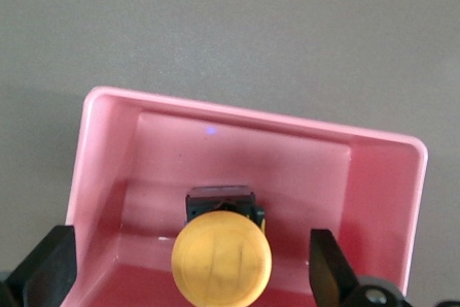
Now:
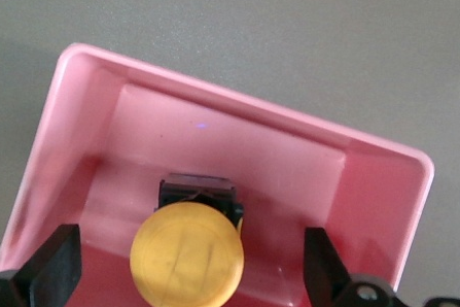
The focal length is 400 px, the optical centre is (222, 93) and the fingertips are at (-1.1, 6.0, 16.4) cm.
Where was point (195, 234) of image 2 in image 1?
[225, 239]
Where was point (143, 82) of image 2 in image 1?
[157, 110]
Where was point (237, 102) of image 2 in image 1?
[244, 117]
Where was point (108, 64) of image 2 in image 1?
[126, 100]
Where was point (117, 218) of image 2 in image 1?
[151, 235]
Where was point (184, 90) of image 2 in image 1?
[195, 112]
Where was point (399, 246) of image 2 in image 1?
[406, 225]
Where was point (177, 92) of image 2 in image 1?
[189, 114]
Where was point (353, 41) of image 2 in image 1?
[342, 43]
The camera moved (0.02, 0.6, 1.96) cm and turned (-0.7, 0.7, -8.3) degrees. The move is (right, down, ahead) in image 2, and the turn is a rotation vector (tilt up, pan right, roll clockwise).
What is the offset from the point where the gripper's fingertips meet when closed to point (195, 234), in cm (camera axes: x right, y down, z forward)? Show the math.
Match in image 1: (225, 239)
Lens distortion: small
Corrected for the turn = (225, 239) rotated by (0.7, -0.7, 8.3) degrees = (199, 232)
Disparity in x = 199 - 195 = 4 px, too small to triangulate
Estimated depth ≈ 13.2 cm
Right of the camera = (x - centre x) * depth / focal length = (195 - 222) * 13.2 / 400 = -0.9 cm
Down from the camera = (y - centre y) * depth / focal length = (234 - 93) * 13.2 / 400 = 4.7 cm
From the fingertips = (right, down, depth) - fingertips = (-0.9, 4.7, 13.2) - (-1.1, 6.0, 16.4) = (0.2, -1.3, -3.2) cm
If I closed now, would that point be between the fingertips? maybe
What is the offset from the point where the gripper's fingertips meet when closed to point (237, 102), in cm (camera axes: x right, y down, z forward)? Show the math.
Match in image 1: (244, 117)
Lens distortion: small
Corrected for the turn = (244, 117) rotated by (0.7, -0.7, 8.3) degrees = (236, 115)
Disparity in y = 115 - 102 = 13 px
Pixels from centre = 115 - 93 = 22 px
Depth = (focal length * move down - pixels from centre * move ahead) / disparity = (400 * 0.6 - 22 * 1.96) / 13 = (240 - 43.12) / 13 = 196.88 / 13 = 15.1 cm
Right of the camera = (x - centre x) * depth / focal length = (237 - 222) * 15.1 / 400 = 0.6 cm
Down from the camera = (y - centre y) * depth / focal length = (102 - 93) * 15.1 / 400 = 0.3 cm
From the fingertips = (right, down, depth) - fingertips = (0.6, 0.3, 15.1) - (-1.1, 6.0, 16.4) = (1.7, -5.7, -1.3) cm
If I closed now, would that point be between the fingertips? no
